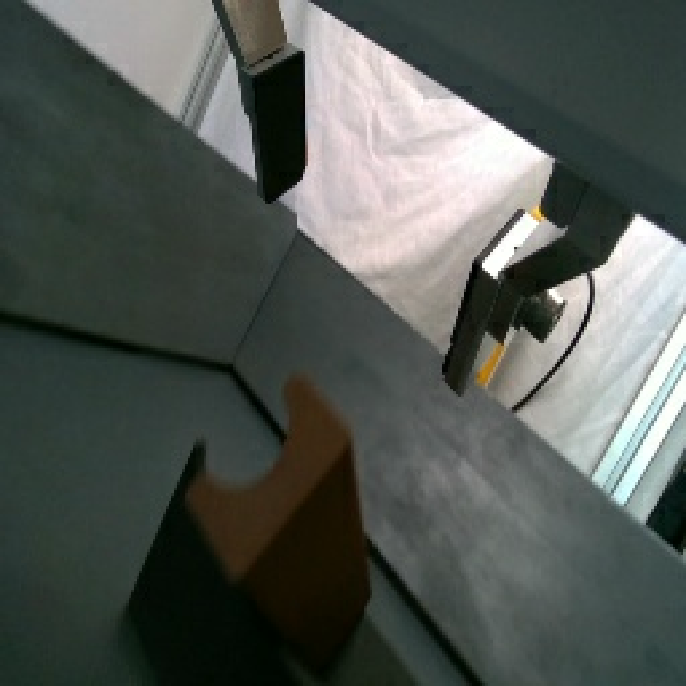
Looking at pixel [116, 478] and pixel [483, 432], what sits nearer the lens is pixel [116, 478].
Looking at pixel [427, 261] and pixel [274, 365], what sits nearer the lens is pixel [274, 365].
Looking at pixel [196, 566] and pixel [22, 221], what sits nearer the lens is pixel [196, 566].
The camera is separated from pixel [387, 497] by 0.41 m.
